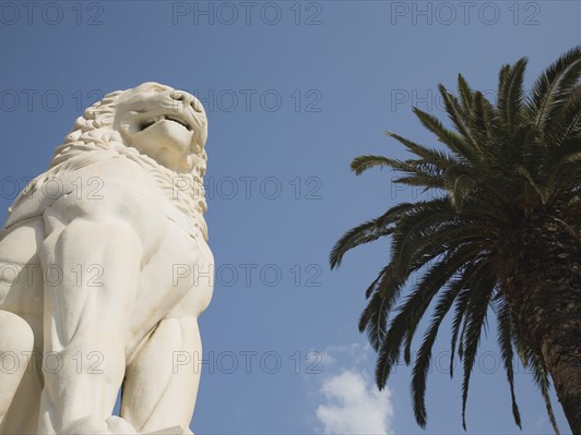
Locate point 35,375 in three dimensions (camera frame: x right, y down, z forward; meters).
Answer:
(-1.09, 0.68, 3.48)

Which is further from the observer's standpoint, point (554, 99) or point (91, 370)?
point (554, 99)

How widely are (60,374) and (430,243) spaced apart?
1207cm

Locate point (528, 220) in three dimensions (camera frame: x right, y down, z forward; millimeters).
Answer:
(4066, 56, 14025)

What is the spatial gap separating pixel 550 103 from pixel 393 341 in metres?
5.19

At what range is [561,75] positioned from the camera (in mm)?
14778

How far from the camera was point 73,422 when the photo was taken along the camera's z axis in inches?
121

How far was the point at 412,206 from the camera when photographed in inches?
576

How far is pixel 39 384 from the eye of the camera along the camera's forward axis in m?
3.49

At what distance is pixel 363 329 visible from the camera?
50.5 feet

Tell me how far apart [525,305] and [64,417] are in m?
11.2

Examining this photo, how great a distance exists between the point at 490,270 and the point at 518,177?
2.42 metres

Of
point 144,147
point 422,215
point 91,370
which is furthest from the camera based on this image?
point 422,215

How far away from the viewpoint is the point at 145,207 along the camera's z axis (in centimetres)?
391

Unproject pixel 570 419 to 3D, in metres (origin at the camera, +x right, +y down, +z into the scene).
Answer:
(4.16, 3.00, 12.17)

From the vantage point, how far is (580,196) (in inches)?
570

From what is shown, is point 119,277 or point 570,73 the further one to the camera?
point 570,73

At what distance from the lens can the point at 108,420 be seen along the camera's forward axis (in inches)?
118

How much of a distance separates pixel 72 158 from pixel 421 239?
31.8 ft

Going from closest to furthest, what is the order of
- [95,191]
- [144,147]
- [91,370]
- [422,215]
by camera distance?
1. [91,370]
2. [95,191]
3. [144,147]
4. [422,215]

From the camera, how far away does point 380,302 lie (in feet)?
49.7

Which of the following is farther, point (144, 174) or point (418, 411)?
point (418, 411)

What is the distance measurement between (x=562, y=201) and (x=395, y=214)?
294 cm
